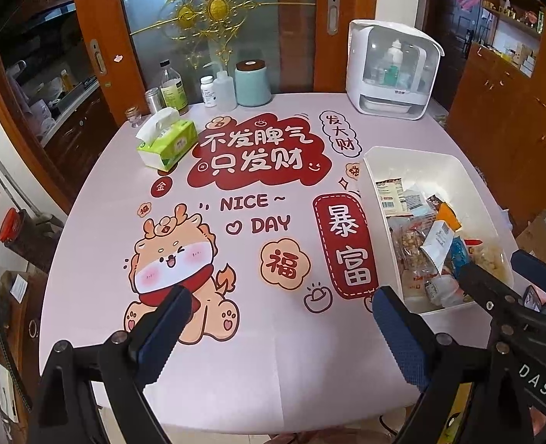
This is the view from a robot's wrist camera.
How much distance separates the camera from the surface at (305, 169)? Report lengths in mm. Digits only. 507
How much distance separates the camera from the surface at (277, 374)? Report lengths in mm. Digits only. 285
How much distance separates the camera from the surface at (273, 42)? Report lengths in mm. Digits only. 627
